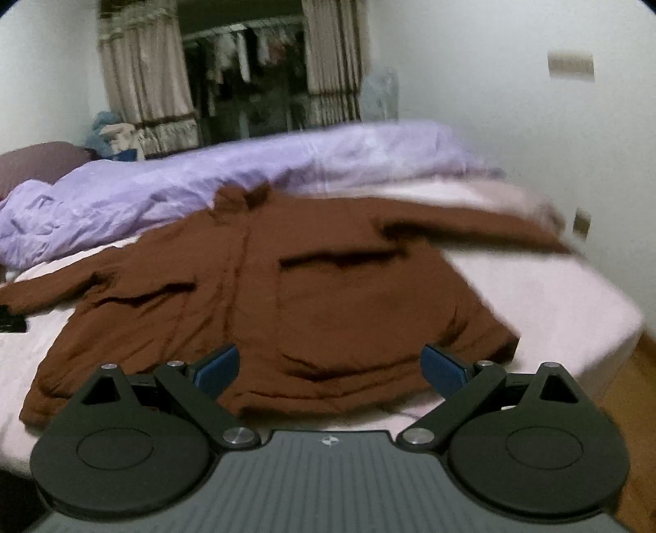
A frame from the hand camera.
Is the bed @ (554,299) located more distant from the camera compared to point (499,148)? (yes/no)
No.

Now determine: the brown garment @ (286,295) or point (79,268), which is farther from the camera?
point (79,268)

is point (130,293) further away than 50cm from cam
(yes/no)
No.

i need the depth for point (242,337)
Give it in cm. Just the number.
28.5

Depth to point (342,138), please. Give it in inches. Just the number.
35.2

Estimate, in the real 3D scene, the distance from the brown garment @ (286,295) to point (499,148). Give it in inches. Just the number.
58.1

